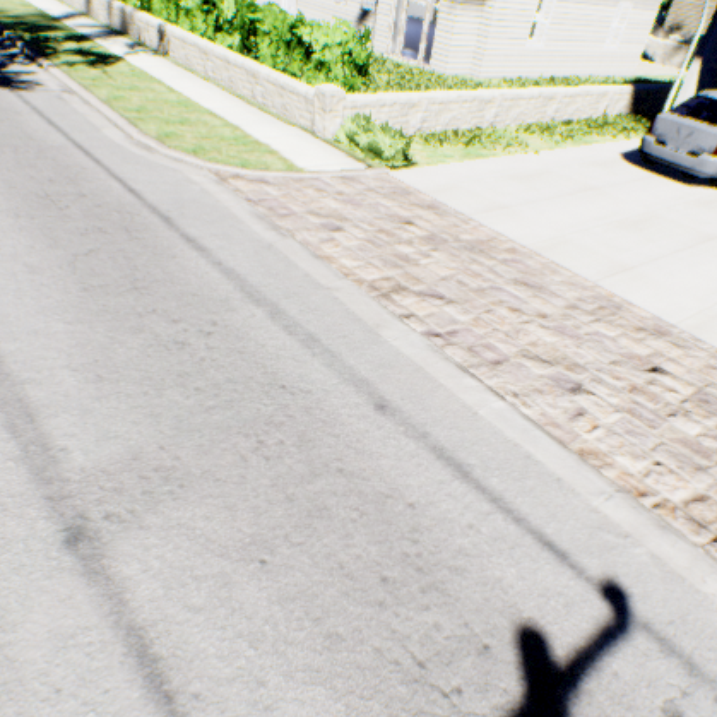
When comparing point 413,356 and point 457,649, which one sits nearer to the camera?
point 457,649

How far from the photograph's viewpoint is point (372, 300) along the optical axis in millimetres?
6668

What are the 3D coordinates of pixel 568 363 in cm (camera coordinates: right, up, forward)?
(228, -8, 593)

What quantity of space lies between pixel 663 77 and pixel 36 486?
3136 cm

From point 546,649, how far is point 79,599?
294 centimetres

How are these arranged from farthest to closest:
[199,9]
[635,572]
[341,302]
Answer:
[199,9]
[341,302]
[635,572]

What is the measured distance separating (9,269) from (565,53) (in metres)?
22.7

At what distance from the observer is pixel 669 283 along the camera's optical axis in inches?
319

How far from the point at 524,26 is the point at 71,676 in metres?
23.2

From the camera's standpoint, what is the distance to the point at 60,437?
437cm

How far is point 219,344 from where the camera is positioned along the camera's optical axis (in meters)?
5.61

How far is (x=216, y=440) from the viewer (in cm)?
452

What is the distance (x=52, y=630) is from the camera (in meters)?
3.11

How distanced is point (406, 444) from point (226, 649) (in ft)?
7.31

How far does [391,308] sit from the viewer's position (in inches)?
258

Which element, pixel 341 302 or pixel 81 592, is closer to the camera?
pixel 81 592

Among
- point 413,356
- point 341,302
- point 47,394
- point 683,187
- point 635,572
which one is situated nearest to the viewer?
point 635,572

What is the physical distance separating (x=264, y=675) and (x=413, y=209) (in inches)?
302

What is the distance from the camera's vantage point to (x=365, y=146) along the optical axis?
1105cm

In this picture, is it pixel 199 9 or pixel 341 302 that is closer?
pixel 341 302

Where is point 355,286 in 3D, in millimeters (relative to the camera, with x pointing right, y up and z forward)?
(-39, 855, 6906)

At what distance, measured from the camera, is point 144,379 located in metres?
5.06

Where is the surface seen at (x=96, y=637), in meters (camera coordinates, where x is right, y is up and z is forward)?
(-1.54, -1.65, 3.10)
